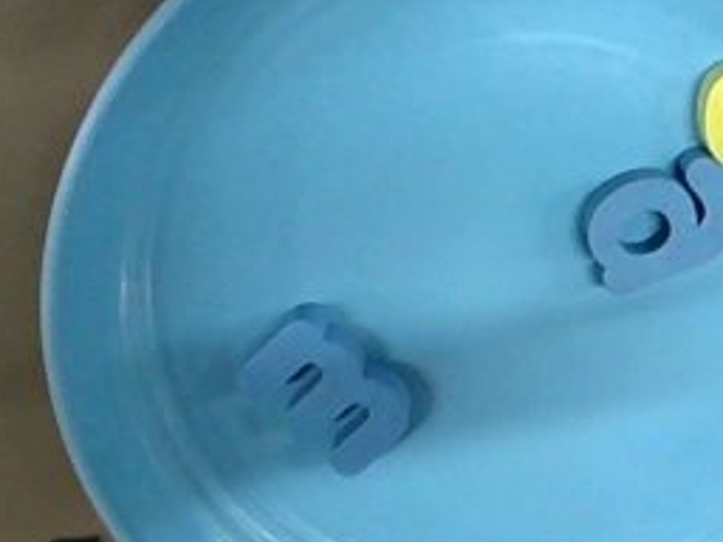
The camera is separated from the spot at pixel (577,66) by 21.9 cm.
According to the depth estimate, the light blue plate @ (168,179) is 22.5 cm from the camera.
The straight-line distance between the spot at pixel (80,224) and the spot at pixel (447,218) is 7.3 cm.
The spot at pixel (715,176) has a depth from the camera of 22.3 cm.
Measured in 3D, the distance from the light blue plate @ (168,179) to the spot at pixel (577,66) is 8.6 cm.
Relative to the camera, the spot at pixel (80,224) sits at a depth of 21.6 cm.
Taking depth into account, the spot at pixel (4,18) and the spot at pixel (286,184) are 6.5 cm apart.
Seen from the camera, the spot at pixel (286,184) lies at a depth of 23.1 cm.
